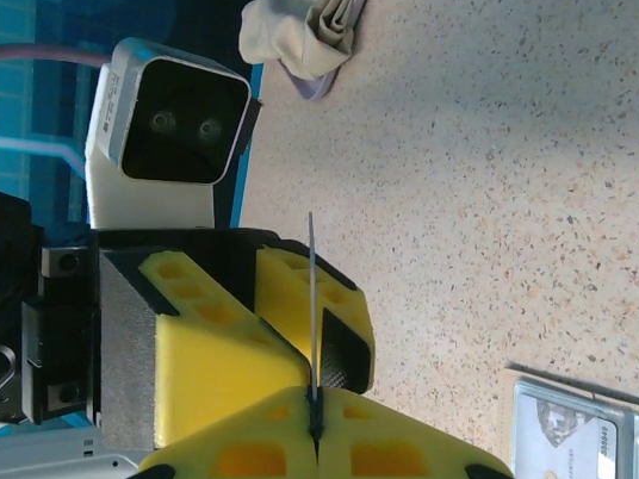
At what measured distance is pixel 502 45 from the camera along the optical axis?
30.4 cm

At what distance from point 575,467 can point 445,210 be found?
17.8cm

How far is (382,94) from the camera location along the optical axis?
419 mm

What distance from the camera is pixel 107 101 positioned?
0.515ft

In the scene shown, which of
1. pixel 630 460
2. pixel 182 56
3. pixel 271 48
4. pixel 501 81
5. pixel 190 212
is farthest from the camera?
pixel 271 48

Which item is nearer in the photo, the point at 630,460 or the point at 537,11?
the point at 630,460

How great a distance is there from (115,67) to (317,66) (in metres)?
0.34

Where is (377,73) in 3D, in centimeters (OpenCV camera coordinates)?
(5.3, -15.2, 42.6)

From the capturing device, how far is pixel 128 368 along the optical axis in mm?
127

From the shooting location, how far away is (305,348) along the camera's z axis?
0.493ft

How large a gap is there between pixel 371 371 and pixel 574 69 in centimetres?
22.4

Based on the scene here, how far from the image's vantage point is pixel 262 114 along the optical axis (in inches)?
26.42

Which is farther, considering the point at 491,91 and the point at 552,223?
the point at 491,91

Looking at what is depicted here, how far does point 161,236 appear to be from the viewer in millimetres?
167

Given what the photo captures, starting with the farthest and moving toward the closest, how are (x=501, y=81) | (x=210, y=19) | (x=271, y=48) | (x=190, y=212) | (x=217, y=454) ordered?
(x=210, y=19) > (x=271, y=48) > (x=501, y=81) > (x=190, y=212) > (x=217, y=454)

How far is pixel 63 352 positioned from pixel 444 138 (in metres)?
0.29

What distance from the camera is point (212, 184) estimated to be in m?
0.18

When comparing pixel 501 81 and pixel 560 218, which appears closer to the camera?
pixel 560 218

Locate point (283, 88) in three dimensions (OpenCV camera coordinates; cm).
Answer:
(-4.8, -19.7, 61.0)

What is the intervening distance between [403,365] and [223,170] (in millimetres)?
252

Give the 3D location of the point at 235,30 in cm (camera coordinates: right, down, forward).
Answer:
(-13.1, -32.6, 72.3)

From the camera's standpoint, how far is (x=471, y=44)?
32.8cm

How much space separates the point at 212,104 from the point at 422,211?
0.23m
